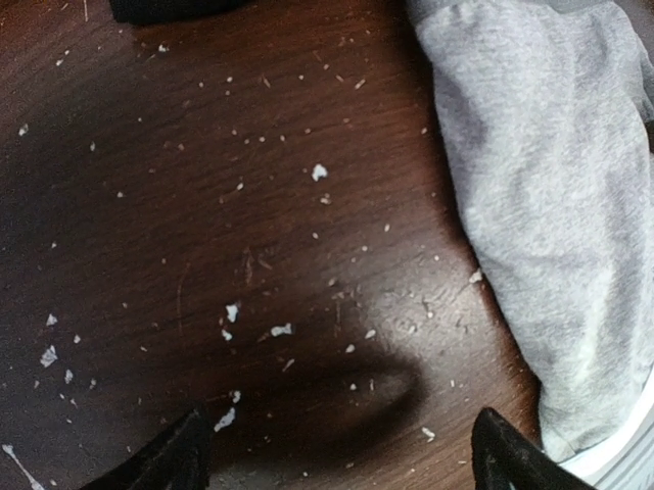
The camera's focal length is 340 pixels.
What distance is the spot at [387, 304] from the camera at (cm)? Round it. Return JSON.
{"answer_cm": 11}

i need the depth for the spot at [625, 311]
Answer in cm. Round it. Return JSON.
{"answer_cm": 10}

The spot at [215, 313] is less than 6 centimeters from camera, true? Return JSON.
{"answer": false}

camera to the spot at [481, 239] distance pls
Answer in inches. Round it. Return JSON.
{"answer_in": 4}

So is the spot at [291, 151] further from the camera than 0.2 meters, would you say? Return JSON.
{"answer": false}

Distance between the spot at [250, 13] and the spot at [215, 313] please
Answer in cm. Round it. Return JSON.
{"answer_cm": 10}

